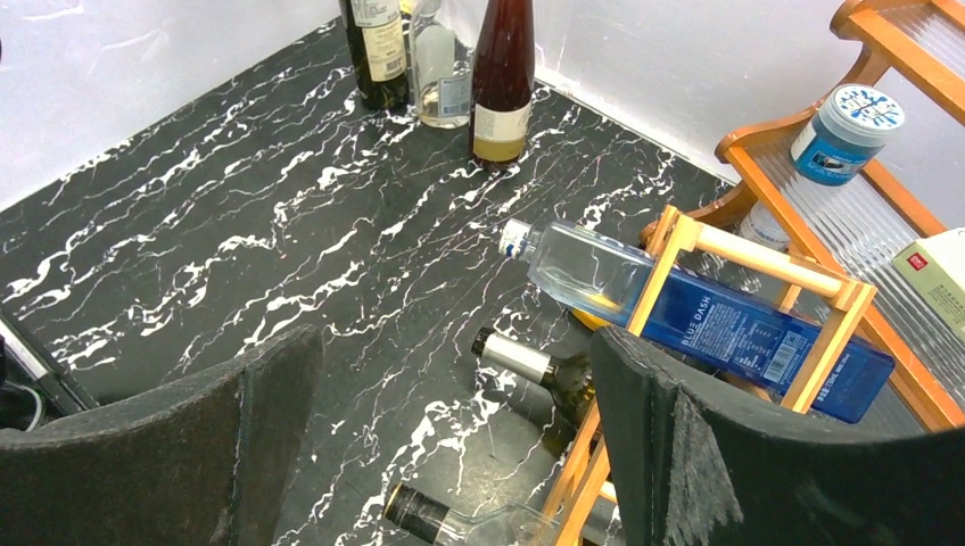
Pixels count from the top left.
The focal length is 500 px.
How far away is the silver-capped bottle at pixel <518, 358> from the hand's fingertips? Tell me briefly. Answer: Right now, the silver-capped bottle at pixel <518, 358> is 293 millimeters from the gripper tips.
